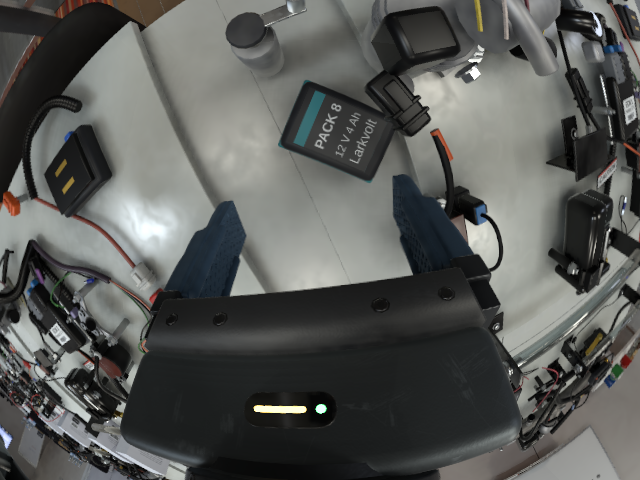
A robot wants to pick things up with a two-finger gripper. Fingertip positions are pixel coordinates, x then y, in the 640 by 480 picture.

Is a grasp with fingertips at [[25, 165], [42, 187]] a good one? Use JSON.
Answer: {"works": false, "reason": "off_balance"}

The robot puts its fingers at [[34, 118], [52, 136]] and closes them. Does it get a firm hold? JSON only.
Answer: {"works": true}

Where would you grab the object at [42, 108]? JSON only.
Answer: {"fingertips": [[65, 125], [80, 78]]}

